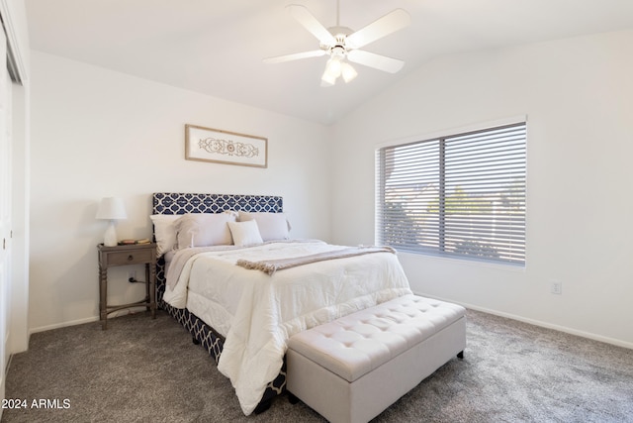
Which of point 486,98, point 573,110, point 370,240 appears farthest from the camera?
point 370,240

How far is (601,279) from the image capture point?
2.62m

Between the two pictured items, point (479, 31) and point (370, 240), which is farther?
point (370, 240)

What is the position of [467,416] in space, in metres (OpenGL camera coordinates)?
(0.83, -1.12, -1.63)

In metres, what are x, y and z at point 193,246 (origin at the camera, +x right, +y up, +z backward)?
(-1.24, -0.35, -3.00)

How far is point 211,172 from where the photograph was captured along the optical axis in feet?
12.5

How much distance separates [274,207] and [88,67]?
2.55m

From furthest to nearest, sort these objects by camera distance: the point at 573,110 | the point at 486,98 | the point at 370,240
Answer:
the point at 370,240, the point at 486,98, the point at 573,110

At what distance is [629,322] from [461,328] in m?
1.57

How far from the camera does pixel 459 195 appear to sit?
3.60 meters

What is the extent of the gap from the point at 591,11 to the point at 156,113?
4.12m

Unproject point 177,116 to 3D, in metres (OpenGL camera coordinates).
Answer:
(-1.64, 1.12, -3.52)

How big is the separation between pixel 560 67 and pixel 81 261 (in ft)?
16.3

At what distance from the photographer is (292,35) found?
9.62ft

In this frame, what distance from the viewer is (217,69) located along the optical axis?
131 inches

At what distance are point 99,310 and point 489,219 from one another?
4244mm

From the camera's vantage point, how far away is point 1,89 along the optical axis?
63.0 inches

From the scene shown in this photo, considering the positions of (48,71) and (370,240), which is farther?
(370,240)

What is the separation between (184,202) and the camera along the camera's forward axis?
3484mm

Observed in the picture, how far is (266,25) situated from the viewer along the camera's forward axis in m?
2.76

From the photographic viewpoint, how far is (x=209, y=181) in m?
3.78

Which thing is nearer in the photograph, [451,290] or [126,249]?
[126,249]

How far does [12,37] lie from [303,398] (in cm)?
274
